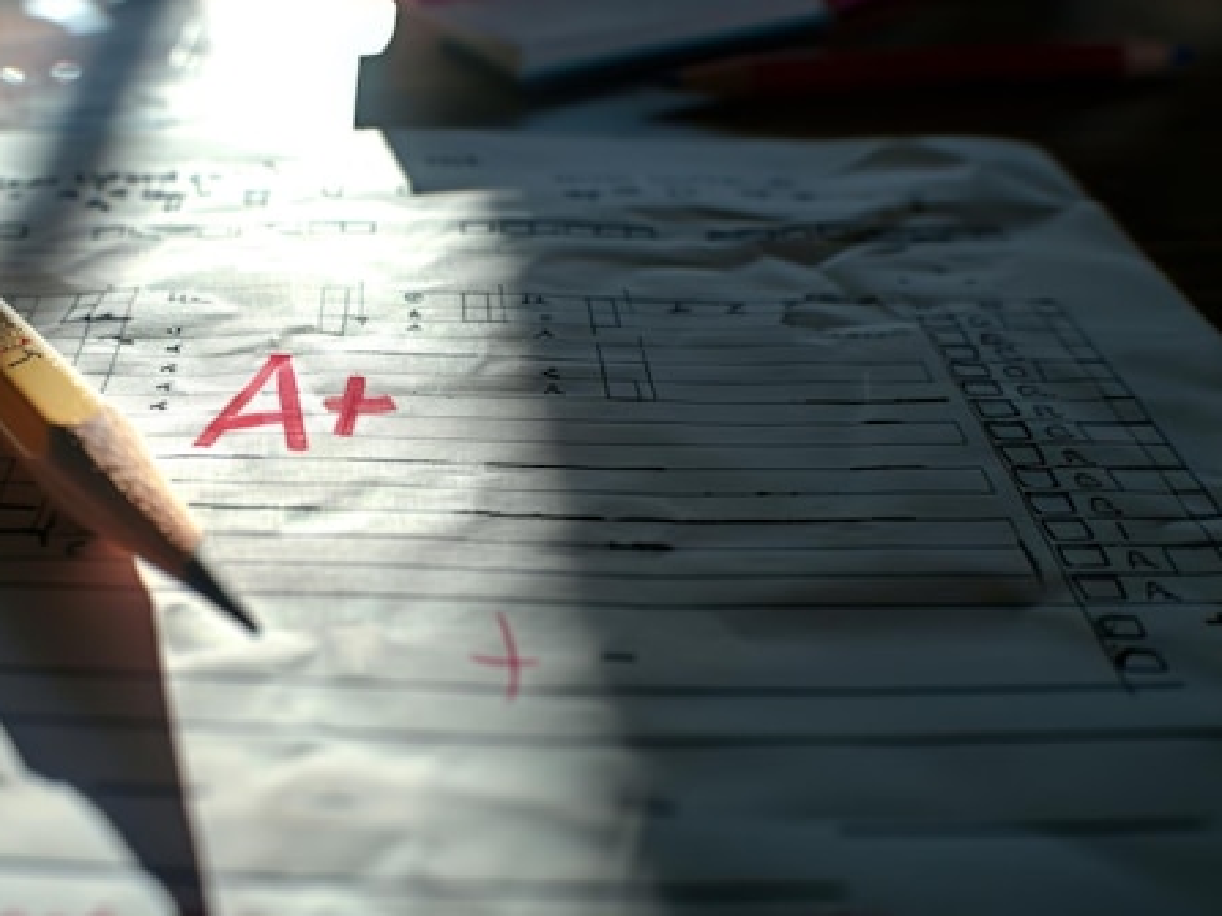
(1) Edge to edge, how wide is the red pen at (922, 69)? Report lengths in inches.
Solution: approx. 0.4 in
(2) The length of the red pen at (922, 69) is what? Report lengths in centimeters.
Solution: approx. 12.8 cm
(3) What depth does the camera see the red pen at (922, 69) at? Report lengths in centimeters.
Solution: approx. 46.0 cm
